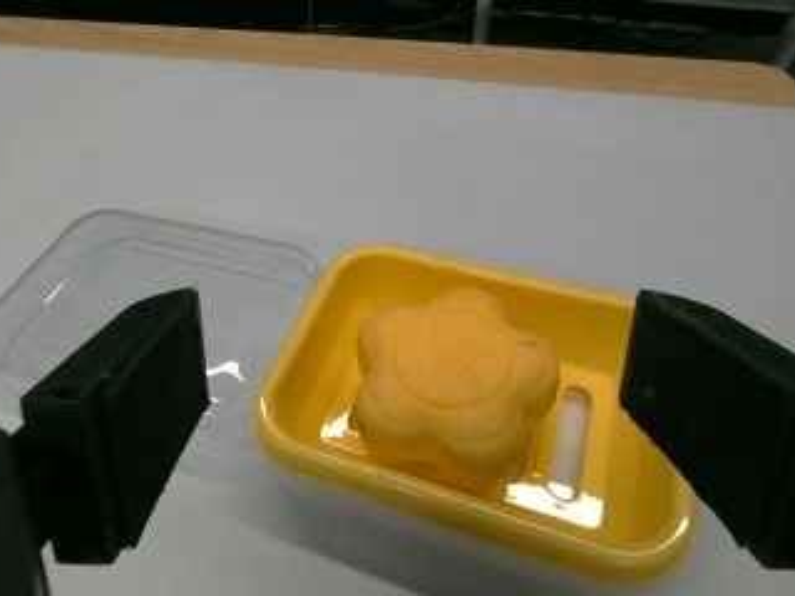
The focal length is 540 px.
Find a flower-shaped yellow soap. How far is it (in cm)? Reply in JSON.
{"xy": [458, 391], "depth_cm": 15.5}
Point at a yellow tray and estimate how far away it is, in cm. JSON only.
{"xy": [614, 515], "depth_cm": 16.8}
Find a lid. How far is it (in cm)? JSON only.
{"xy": [125, 257], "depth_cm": 26.8}
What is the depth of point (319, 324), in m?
0.193
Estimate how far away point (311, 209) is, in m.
0.280
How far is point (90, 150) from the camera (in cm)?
33.0
